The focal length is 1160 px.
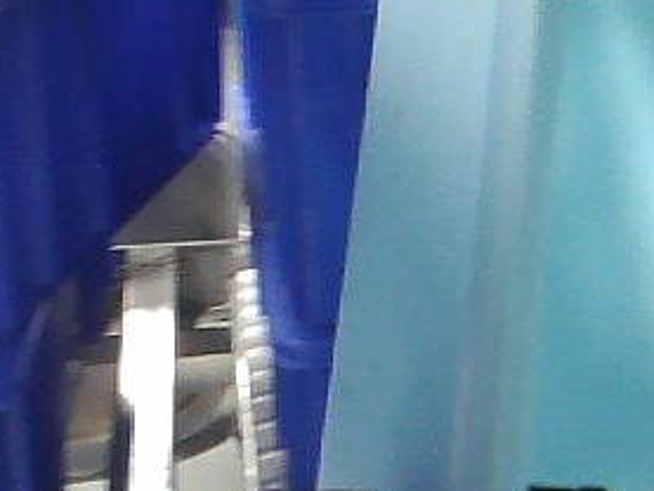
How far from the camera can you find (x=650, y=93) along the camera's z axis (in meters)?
0.230

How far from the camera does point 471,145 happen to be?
132mm

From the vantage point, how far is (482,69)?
13.3 cm

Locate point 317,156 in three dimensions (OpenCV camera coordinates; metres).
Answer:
(-0.005, -0.045, 0.586)

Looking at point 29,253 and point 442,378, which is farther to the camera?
point 29,253

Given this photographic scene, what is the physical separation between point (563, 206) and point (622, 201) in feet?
0.038

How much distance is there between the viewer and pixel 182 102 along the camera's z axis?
84.4cm

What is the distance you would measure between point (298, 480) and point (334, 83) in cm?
27.0

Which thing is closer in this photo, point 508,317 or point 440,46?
point 508,317

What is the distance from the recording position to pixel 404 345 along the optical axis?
0.514 feet

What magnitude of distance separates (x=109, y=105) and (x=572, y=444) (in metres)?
0.499

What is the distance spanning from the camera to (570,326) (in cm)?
22.3

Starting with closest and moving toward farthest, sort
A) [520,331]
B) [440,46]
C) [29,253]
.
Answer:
1. [520,331]
2. [440,46]
3. [29,253]

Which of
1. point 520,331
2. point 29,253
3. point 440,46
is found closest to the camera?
point 520,331

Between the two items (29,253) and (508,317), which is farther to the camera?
(29,253)

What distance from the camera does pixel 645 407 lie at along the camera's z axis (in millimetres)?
218

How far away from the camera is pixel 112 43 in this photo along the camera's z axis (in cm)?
65.9

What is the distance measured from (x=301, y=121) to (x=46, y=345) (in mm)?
175

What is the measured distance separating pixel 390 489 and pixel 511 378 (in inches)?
1.62

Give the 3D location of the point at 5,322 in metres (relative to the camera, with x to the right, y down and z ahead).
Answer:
(-0.153, 0.037, 0.573)

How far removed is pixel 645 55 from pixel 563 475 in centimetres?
8.6

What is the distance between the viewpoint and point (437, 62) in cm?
17.1

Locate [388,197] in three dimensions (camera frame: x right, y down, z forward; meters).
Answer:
(0.010, -0.008, 0.190)
